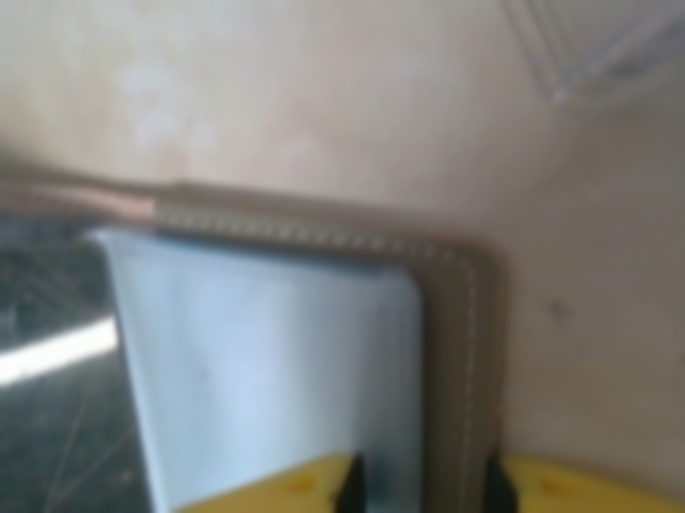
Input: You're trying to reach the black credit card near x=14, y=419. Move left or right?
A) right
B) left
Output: B
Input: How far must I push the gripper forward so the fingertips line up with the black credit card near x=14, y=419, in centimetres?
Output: 1.7 cm
